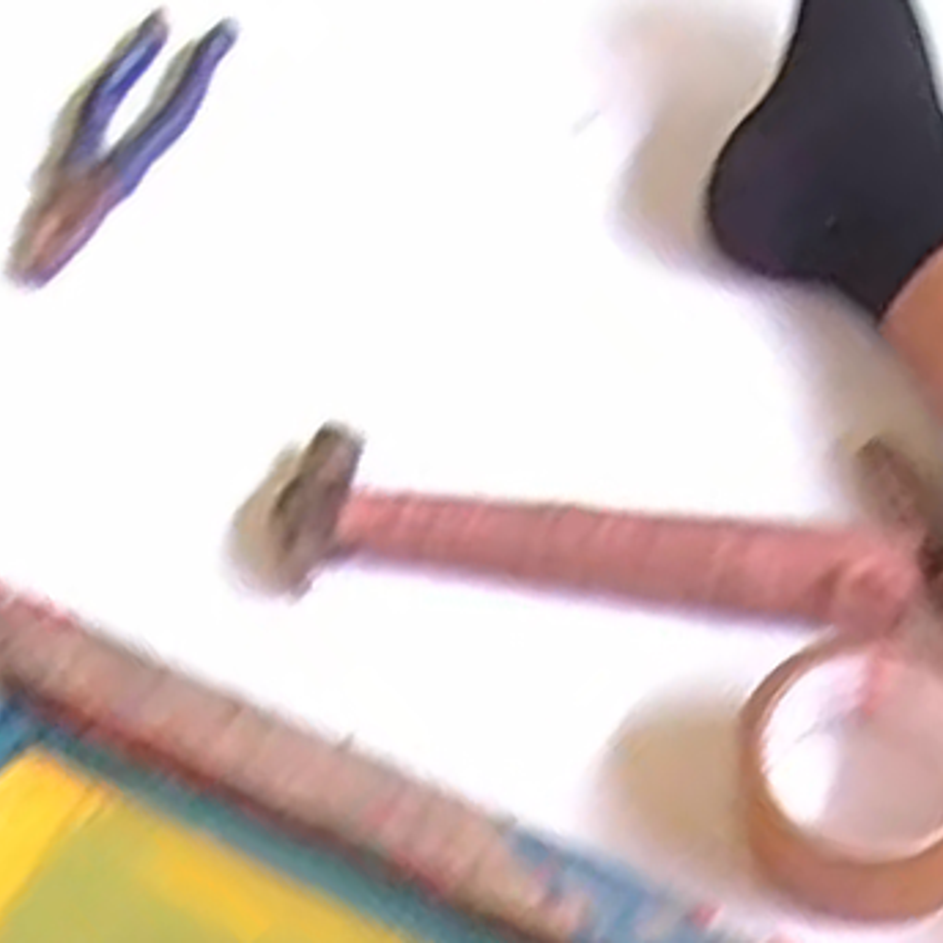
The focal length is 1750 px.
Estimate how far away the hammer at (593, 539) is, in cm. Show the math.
Edges: (273, 503), (913, 551)
Physical size across the view ≈ 26.4 cm
Apparent size = √((913 - 273)² + (551 - 503)²) = 642 px
Depth = focal length × physical size / apparent size = 1750 × 26.4 / 642 = 72.0 cm
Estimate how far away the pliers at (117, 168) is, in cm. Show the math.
Edges: (226, 18), (10, 279)
Physical size across the view ≈ 17.2 cm
Apparent size = √((226 - 10)² + (279 - 18)²) = 339 px
Depth = focal length × physical size / apparent size = 1750 × 17.2 / 339 = 88.8 cm
